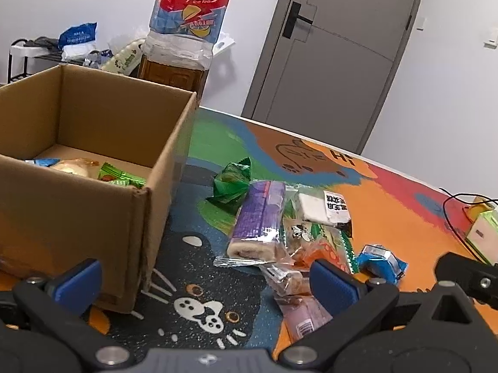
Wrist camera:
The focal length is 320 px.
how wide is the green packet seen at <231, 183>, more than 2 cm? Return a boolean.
true
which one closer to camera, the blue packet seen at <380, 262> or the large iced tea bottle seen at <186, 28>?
blue packet
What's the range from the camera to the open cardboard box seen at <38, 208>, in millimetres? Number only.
144
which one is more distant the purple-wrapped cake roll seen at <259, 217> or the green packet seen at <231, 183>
green packet
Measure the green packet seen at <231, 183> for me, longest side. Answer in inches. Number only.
2.3
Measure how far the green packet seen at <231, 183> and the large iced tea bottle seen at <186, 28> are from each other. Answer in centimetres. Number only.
26.1
